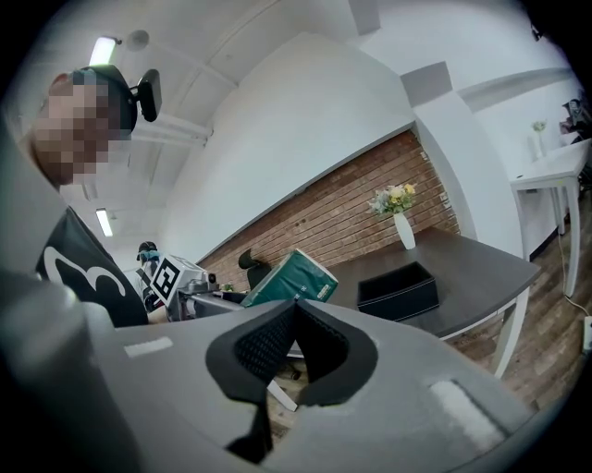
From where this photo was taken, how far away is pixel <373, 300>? Roughly 30.4 centimetres.
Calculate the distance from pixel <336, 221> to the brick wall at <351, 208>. approx 14.9 centimetres
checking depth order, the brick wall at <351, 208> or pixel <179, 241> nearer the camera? It looks like the brick wall at <351, 208> is nearer.
